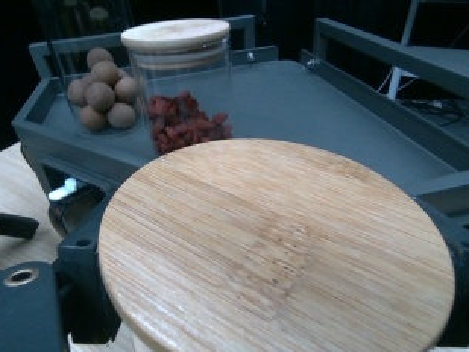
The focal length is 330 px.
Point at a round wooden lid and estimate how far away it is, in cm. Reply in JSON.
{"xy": [178, 34], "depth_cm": 18.9}
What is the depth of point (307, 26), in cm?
183.4
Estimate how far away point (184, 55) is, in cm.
18.5
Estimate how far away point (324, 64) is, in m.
0.351
